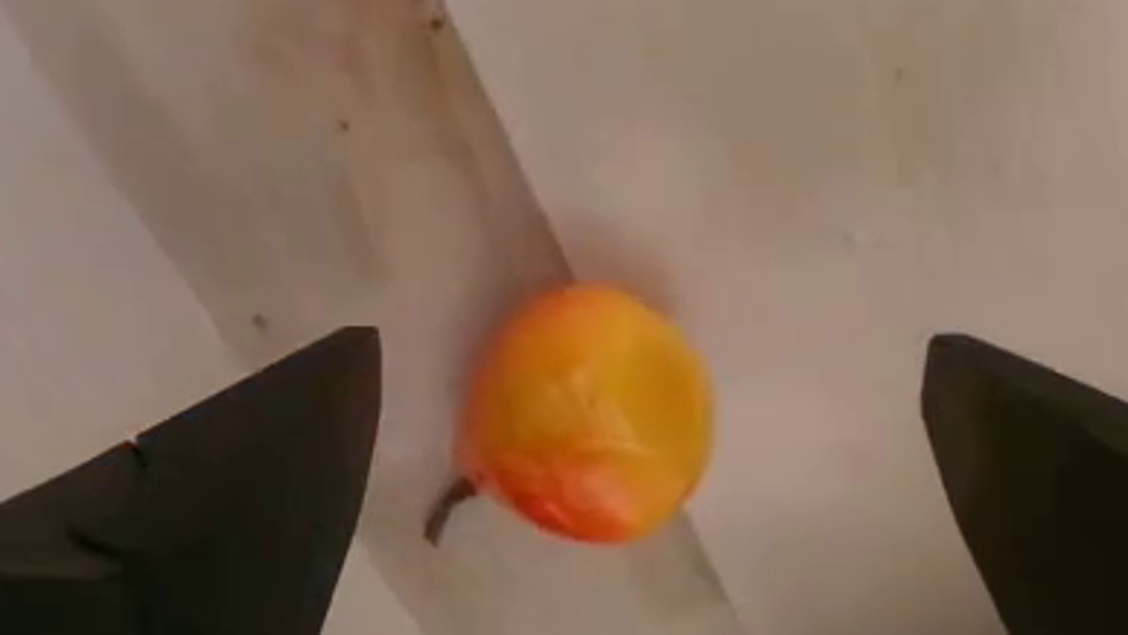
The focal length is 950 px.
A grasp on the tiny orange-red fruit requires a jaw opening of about 3.1 centimetres.
